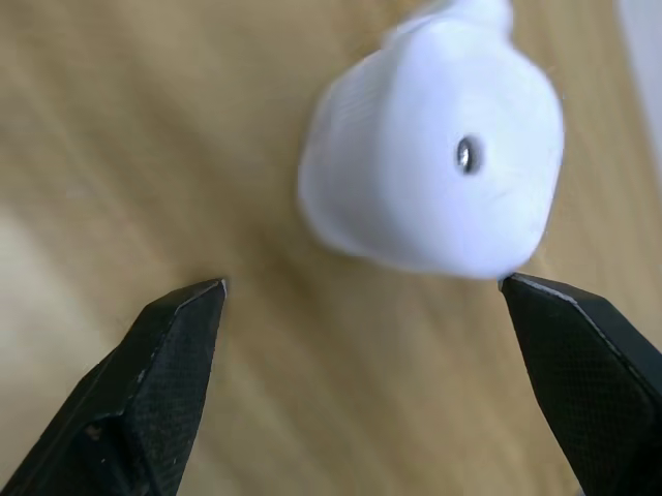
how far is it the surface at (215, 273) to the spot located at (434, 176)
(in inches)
Just about 2.3 in.

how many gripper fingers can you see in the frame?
Two

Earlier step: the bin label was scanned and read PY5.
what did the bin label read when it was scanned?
PY5

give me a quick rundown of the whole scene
A rounded white object with a small shiny metallic spot on its face sits on a wood-grain surface. Two dark gripper fingers come in from the lower left and lower right. The image is fairly blurry, and a pale strip shows at the top right corner.

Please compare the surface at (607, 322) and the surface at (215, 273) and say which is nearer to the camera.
The surface at (607, 322) is closer.

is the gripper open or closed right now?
Open

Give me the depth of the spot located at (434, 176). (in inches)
I'd estimate 2.9 in.

